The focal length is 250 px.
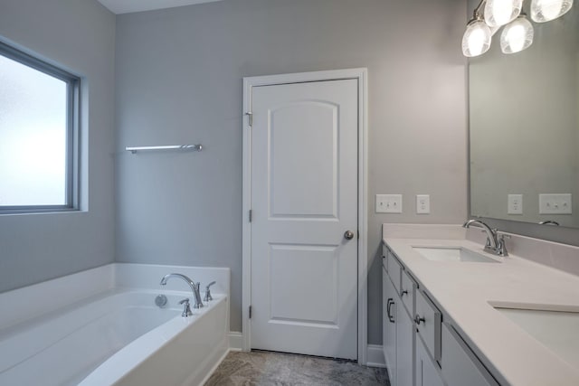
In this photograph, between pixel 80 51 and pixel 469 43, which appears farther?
pixel 80 51

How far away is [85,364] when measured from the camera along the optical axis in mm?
1513

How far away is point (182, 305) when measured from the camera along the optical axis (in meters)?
1.82

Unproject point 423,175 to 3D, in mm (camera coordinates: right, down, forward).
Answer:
(915, -117, 1698)

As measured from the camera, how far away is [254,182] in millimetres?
1862

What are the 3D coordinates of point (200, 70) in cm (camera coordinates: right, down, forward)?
(-70, -96, 196)

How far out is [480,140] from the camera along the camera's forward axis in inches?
60.9

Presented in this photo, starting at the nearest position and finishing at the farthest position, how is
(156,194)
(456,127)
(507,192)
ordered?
(507,192) → (456,127) → (156,194)

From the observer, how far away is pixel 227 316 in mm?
1876

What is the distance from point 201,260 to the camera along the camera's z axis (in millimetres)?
1946

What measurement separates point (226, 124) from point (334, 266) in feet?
4.36

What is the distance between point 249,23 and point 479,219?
2.11 m

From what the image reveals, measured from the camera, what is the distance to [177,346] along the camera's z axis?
1.33m

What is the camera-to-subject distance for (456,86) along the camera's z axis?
166 centimetres

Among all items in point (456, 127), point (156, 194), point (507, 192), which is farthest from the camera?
point (156, 194)

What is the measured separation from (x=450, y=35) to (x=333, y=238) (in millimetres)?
1586

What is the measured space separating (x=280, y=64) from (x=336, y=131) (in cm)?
66

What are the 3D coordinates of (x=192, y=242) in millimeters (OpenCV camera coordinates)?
(-764, 391, 1957)

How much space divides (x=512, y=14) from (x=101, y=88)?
106 inches

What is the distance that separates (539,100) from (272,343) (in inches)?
82.0

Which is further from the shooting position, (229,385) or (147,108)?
(147,108)

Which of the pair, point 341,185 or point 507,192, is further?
point 341,185

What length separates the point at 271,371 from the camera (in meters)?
1.62
